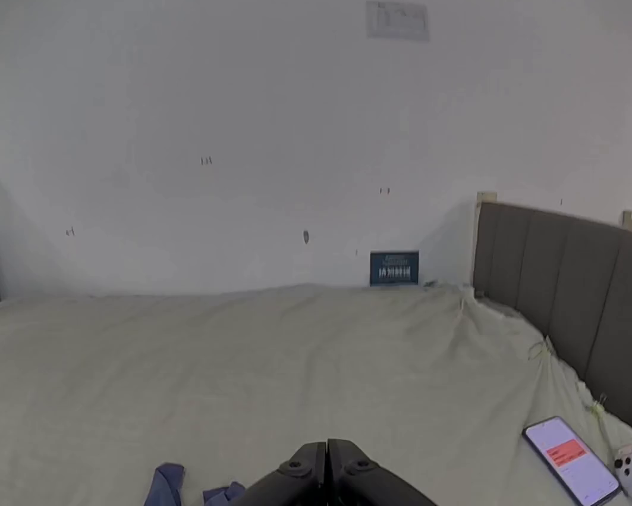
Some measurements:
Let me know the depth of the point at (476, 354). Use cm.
61.0 cm
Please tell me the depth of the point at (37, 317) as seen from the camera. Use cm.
90.6 cm
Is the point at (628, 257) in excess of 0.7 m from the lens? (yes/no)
No
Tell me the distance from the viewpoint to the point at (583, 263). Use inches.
20.2 in
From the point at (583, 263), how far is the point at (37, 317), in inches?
61.0 in
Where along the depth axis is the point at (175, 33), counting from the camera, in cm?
102.9 cm
